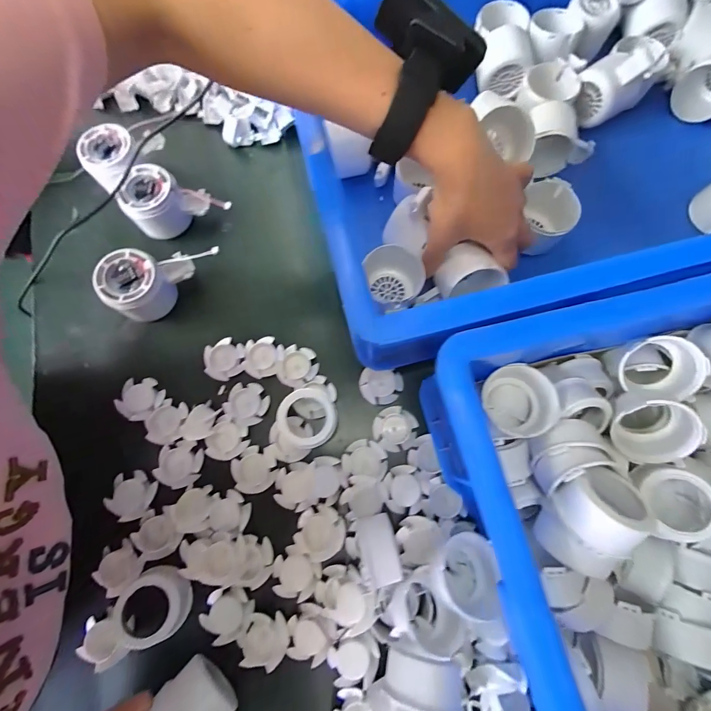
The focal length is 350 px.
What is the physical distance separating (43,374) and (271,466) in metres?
0.26

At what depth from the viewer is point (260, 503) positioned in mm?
327

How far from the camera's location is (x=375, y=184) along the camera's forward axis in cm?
39.3

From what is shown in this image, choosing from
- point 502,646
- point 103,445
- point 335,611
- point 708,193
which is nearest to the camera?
point 502,646

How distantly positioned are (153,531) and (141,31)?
35.4 centimetres

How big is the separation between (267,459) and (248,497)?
38 millimetres

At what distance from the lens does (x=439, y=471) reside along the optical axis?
0.32 meters

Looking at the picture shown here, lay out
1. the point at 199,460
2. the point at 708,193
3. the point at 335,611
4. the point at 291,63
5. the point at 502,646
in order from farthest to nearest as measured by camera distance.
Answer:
the point at 708,193, the point at 199,460, the point at 335,611, the point at 502,646, the point at 291,63

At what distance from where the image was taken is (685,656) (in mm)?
247

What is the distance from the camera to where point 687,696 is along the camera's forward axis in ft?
0.89

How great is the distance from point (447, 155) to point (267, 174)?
275 mm

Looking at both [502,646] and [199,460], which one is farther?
[199,460]

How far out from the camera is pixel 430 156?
23.0 cm

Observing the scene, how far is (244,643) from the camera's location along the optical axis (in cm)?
29.3

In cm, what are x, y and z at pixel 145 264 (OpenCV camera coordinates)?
(-19.9, -8.6, 33.4)

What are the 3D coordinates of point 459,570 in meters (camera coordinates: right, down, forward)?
(0.085, 0.175, 0.287)

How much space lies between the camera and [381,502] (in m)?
0.31

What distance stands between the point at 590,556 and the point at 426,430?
15.0cm

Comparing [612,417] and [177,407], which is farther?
[177,407]

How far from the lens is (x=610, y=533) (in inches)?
8.72

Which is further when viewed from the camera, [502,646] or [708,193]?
[708,193]

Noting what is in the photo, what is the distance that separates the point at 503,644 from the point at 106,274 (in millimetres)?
450

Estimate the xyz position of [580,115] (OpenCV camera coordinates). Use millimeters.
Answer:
(257, -275, 402)
